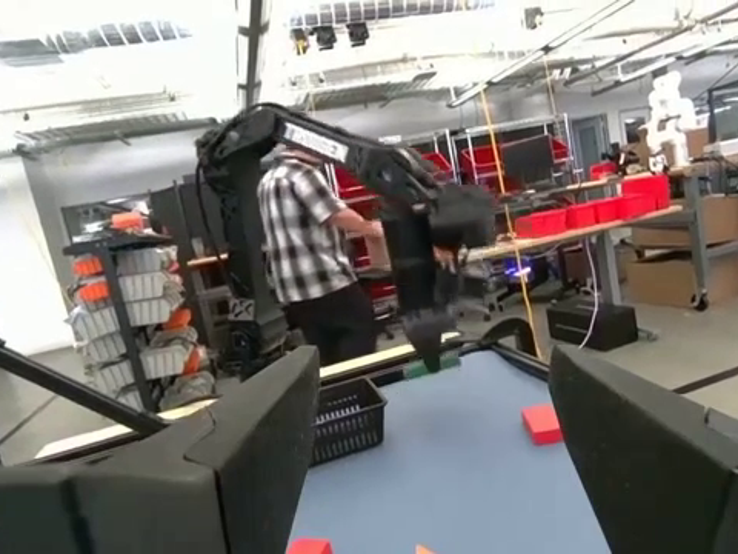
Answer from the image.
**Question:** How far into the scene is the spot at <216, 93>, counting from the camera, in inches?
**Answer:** 175.5 in from the camera.

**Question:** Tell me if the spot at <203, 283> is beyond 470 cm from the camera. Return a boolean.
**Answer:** False

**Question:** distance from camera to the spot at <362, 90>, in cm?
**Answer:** Approximately 458.8 cm.

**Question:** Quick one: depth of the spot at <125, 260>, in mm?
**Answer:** I'd say 2560 mm.

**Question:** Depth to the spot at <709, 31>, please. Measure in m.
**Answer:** It's 4.422 m away.

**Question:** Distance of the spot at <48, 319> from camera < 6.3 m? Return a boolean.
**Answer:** True

